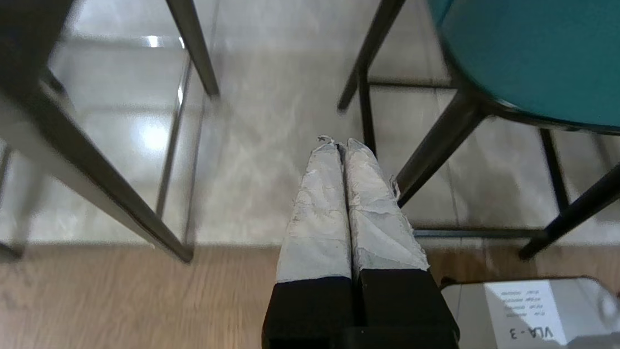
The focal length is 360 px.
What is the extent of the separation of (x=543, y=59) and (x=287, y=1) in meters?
0.937

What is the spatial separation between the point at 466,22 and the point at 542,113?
9.0 centimetres

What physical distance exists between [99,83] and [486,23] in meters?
0.913

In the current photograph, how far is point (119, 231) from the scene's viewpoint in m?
0.746

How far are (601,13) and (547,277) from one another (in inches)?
18.32

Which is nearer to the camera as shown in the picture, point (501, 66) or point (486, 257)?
point (501, 66)

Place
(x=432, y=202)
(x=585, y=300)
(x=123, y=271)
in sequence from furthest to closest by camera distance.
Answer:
(x=432, y=202)
(x=123, y=271)
(x=585, y=300)

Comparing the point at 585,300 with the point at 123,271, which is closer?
the point at 585,300

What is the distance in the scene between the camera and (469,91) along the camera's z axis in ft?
0.982

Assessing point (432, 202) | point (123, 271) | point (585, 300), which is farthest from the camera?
point (432, 202)

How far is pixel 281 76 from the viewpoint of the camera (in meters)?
0.928

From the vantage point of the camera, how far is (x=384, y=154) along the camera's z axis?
86.3 centimetres

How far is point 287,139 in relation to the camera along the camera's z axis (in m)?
0.857

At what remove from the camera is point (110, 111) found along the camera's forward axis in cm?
85.6

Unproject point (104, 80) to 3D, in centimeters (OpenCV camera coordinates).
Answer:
(-51.3, -23.6, 88.9)

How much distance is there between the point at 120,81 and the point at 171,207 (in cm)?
36.9

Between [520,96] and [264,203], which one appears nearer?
[520,96]

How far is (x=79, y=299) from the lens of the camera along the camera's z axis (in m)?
0.689

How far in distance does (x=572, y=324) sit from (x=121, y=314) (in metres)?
0.753

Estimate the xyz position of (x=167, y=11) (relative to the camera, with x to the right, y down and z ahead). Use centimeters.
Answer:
(-40.1, -45.8, 100.3)

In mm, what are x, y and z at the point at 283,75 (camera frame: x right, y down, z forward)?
(-70, -255, 930)

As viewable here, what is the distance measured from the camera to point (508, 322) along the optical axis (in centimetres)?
50.1

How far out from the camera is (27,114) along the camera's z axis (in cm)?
25.2
